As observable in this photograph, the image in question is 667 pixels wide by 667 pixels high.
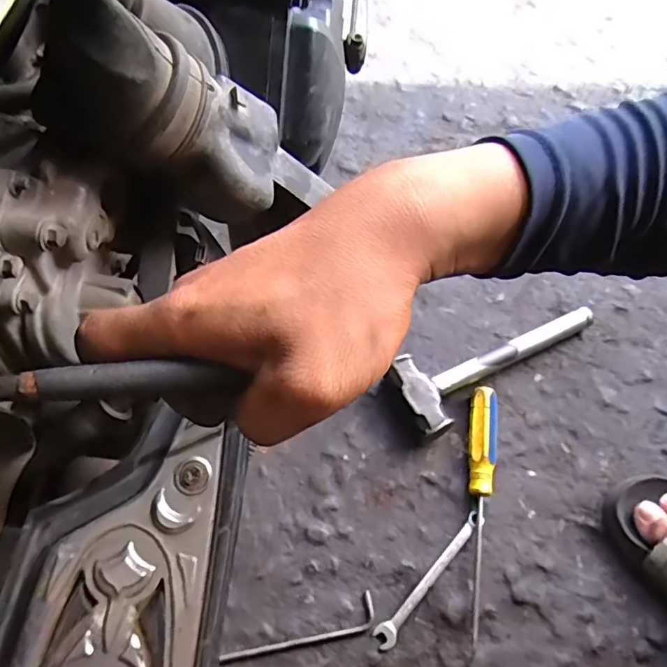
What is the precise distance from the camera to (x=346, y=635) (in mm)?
515

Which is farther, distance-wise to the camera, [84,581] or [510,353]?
[510,353]

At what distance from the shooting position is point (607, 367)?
646mm

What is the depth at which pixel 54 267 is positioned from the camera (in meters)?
0.237

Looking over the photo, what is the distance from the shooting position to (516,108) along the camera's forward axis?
33.64 inches

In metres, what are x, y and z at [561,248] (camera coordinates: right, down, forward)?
(0.096, -0.036, 0.227)

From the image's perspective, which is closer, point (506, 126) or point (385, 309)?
point (385, 309)

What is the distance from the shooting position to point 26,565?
10.64 inches

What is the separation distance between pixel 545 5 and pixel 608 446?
0.808 meters

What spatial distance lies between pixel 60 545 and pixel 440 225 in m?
0.245

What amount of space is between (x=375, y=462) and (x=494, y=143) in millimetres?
433

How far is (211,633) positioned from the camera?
27.2 cm

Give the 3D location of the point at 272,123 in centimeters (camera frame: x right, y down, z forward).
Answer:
(-3.0, -10.3, 26.1)

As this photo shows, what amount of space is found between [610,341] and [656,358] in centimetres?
5.9

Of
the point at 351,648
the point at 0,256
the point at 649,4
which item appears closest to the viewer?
the point at 0,256

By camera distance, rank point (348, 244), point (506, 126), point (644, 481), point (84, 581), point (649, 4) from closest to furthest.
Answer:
point (348, 244)
point (84, 581)
point (644, 481)
point (506, 126)
point (649, 4)

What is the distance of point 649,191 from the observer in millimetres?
216

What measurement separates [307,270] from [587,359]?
0.566m

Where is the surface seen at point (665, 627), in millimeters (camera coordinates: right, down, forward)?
(318, 282, 528)

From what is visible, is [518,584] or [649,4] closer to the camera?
[518,584]

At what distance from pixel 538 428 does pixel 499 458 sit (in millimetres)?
59

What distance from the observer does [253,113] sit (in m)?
0.248

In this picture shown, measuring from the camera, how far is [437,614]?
0.529 metres
